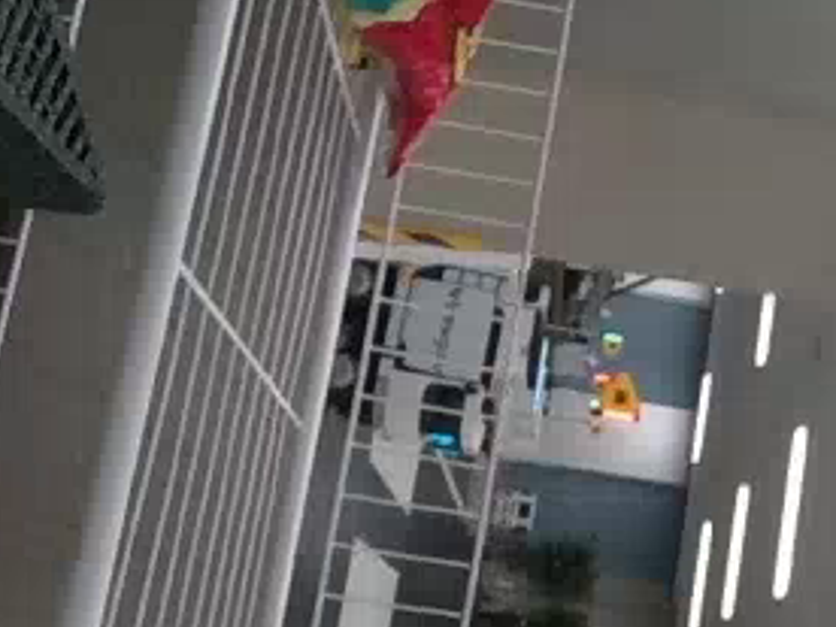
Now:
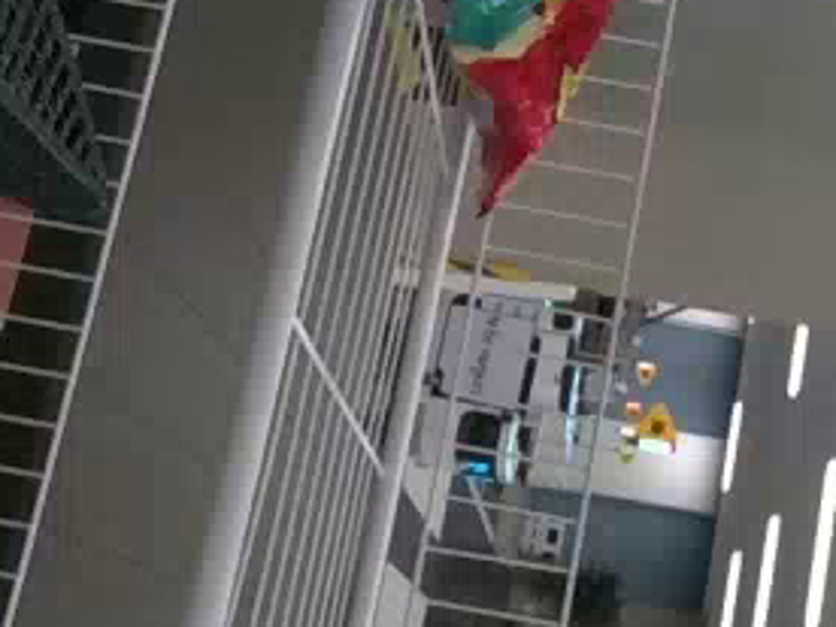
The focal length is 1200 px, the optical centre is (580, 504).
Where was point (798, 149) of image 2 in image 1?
[741, 115]
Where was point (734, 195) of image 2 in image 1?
[681, 162]
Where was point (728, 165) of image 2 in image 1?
[673, 131]
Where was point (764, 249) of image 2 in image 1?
[713, 216]
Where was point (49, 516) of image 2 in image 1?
out of view
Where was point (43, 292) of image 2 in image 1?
out of view
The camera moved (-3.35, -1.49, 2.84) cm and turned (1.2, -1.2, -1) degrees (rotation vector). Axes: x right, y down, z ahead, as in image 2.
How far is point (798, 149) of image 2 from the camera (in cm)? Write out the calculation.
Match in image 1: (741, 115)
Lens distortion: small
Corrected for the turn = (741, 115) rotated by (-1.2, 1.2, 1) degrees = (772, 145)
Shift in x = 772 - 798 = -26 px
Pixels from centre = 772 - 580 = 192 px
Depth = (focal length * move right - pixels from centre * move ahead) / shift = (1200 * (-3.35) - 192 * 2.84) / (-26) = (-4020 - 545.28) / (-26) = -4565.28 / (-26) = 175.6 cm
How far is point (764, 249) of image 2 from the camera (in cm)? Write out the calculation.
Match in image 1: (713, 216)
Lens distortion: small
Corrected for the turn = (713, 216) rotated by (-1.2, 1.2, 1) degrees = (743, 244)
Shift in x = 743 - 764 = -21 px
Pixels from centre = 743 - 580 = 163 px
Depth = (focal length * move right - pixels from centre * move ahead) / shift = (1200 * (-3.35) - 163 * 2.84) / (-21) = (-4020 - 462.92) / (-21) = -4482.92 / (-21) = 213.5 cm
